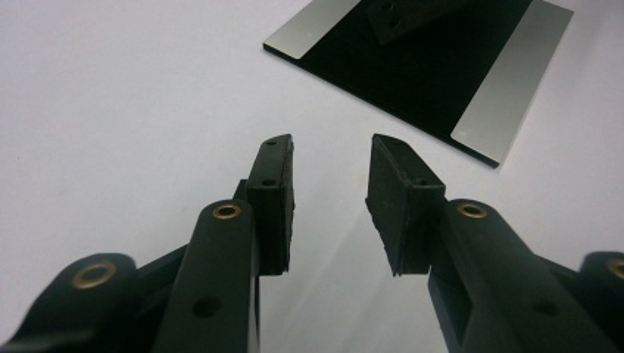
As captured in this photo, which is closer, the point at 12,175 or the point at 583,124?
the point at 12,175

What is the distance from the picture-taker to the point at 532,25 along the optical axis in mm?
229

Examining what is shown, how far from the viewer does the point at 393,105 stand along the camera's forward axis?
18.8 centimetres

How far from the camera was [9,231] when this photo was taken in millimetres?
146

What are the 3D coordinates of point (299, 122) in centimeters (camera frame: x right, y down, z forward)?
(-0.7, -3.1, 18.2)

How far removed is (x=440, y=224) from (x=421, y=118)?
11.9 cm

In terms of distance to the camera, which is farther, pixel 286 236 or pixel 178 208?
pixel 178 208

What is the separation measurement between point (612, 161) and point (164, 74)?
265mm

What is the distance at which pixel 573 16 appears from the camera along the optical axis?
9.38 inches

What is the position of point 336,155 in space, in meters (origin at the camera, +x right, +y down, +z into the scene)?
(0.013, -0.012, 0.172)

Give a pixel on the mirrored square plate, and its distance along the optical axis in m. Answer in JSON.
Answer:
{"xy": [420, 59], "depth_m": 0.207}

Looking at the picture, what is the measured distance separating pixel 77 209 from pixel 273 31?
161mm

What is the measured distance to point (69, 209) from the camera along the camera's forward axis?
0.500 feet

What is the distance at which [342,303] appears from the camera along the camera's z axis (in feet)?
0.440

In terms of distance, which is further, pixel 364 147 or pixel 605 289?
pixel 364 147

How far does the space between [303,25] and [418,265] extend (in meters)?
0.192

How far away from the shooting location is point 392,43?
0.214m

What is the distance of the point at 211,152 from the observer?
171 mm
